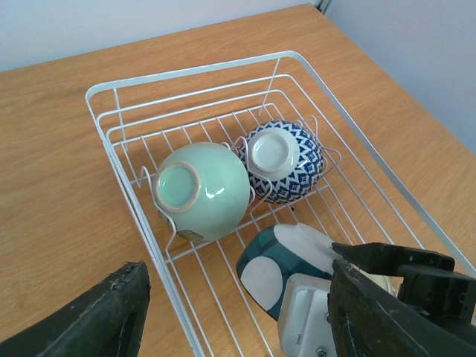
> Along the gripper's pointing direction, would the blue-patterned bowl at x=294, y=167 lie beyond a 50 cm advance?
no
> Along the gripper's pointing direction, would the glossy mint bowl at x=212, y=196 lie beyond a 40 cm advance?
no
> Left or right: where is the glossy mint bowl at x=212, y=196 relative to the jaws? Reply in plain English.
The glossy mint bowl at x=212, y=196 is positioned to the gripper's left.
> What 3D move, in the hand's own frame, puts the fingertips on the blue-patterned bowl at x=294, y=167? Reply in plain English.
The fingertips will meet the blue-patterned bowl at x=294, y=167 after a gripper-frame move of 6.6 cm to the right, 7.3 cm down and 25.3 cm forward.
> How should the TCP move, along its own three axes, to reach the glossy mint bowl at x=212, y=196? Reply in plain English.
In the end effector's own frame, reaching the glossy mint bowl at x=212, y=196 takes a move of 2.7 cm to the left, 7.7 cm down and 18.7 cm forward.
